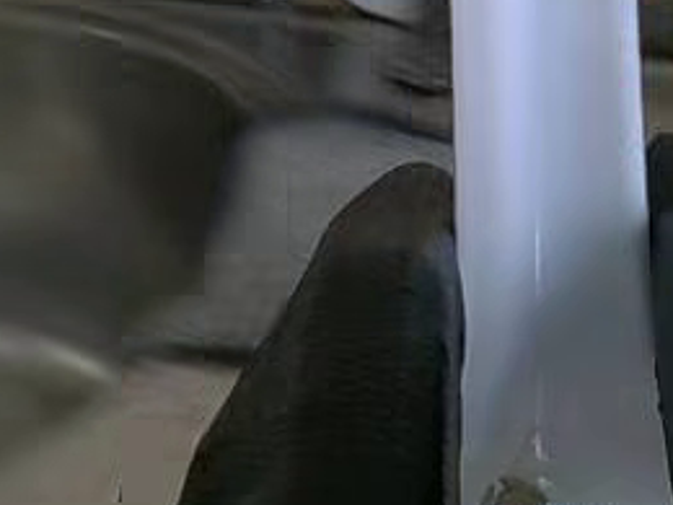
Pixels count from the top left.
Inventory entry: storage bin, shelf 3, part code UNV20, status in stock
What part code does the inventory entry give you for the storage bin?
The part code for the storage bin is UNV20.

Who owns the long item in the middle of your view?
I can't tell from a photo

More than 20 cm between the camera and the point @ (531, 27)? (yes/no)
No.

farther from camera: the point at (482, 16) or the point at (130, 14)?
The point at (130, 14) is the farther one.

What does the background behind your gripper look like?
Blurry, with grey and beige surfaces

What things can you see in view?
Dark gripper fingers, a long pale object, and a blurry grey rounded shape

